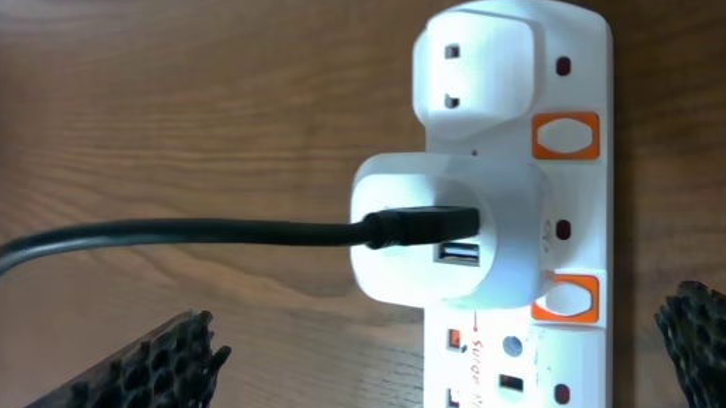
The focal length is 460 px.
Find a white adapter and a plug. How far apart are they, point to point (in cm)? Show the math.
White adapter: pixel (507, 285), depth ≈ 13.2 cm
Plug: pixel (473, 52), depth ≈ 16.7 cm
Gap in the image plane ≈ 7.6 cm
Depth gap = 16.7 - 13.2 = 3.5 cm
Distance = √(gap in the image plane² + depth gap²) = √(7.6² + 3.5²) = 8.4 cm
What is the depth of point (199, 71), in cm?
29.4
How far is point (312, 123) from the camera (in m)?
0.244
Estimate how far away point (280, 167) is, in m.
0.255
